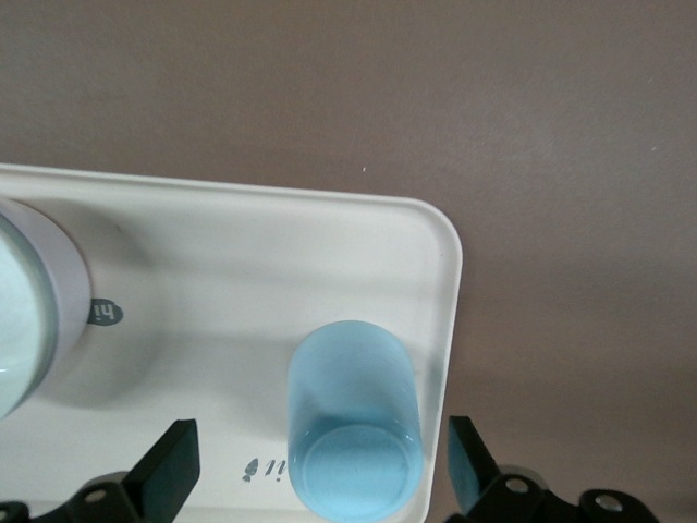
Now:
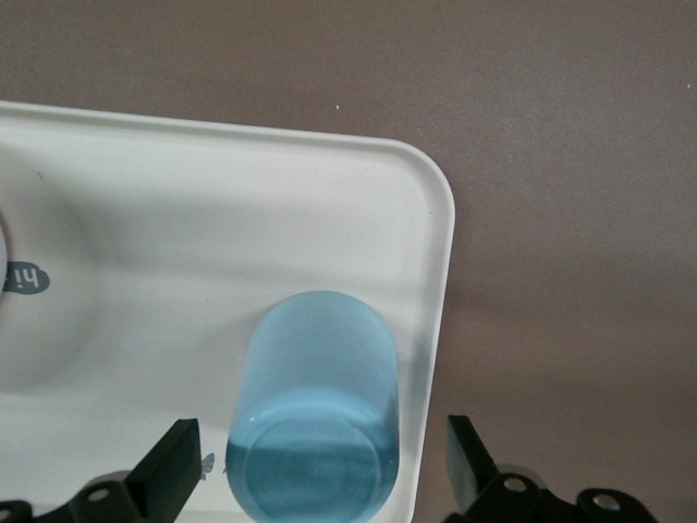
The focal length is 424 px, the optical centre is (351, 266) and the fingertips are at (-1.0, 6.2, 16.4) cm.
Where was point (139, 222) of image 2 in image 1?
[198, 265]
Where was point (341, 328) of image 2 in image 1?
[371, 354]
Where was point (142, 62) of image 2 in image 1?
[202, 135]
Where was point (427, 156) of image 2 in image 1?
[438, 210]
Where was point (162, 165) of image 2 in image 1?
[219, 219]
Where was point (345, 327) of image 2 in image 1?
[374, 353]
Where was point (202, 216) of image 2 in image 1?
[250, 259]
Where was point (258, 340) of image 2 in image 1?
[302, 363]
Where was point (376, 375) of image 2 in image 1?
[400, 392]
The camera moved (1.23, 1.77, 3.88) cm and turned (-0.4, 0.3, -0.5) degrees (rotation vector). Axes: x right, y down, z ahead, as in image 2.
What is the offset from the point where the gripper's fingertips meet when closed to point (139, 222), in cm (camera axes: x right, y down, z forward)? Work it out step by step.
In image 1: (198, 265)
Lens distortion: small
Without the rotation = (198, 265) rotated by (0.4, -0.3, 0.5) degrees = (196, 261)
Shift in x = 196 - 139 = 57 px
Pixels from centre = 196 - 351 = -155 px
Depth = (focal length × move right - pixels from centre × move ahead) / shift = (424 × 1.23 - (-155) × 3.88) / 57 = (521.52 - (-601.4)) / 57 = 1122.92 / 57 = 19.7 cm
Right of the camera = (x - centre x) × depth / focal length = (139 - 351) × 19.7 / 424 = -9.8 cm
Down from the camera = (y - centre y) × depth / focal length = (222 - 266) × 19.7 / 424 = -2.0 cm
From the fingertips = (right, down, depth) - fingertips = (-9.8, -2.0, 19.7) - (-1.0, 6.2, 16.4) = (-8.8, -8.2, 3.3) cm
Is that point where the fingertips would close? no
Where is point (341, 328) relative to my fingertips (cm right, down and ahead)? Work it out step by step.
In image 1: (371, 354)
Lens distortion: small
Without the rotation = (371, 354) rotated by (0.4, -0.3, 0.5) degrees = (368, 351)
Shift in x = 368 - 341 = 27 px
Pixels from centre = 368 - 351 = 17 px
Depth = (focal length × move right - pixels from centre × move ahead) / shift = (424 × 1.23 - 17 × 3.88) / 27 = (521.52 - 65.96) / 27 = 455.56 / 27 = 16.9 cm
Right of the camera = (x - centre x) × depth / focal length = (341 - 351) × 16.9 / 424 = -0.4 cm
Down from the camera = (y - centre y) × depth / focal length = (328 - 266) × 16.9 / 424 = 2.5 cm
From the fingertips = (right, down, depth) - fingertips = (-0.4, 2.5, 16.9) - (-1.0, 6.2, 16.4) = (0.6, -3.7, 0.5) cm
Is that point where the fingertips would close? no
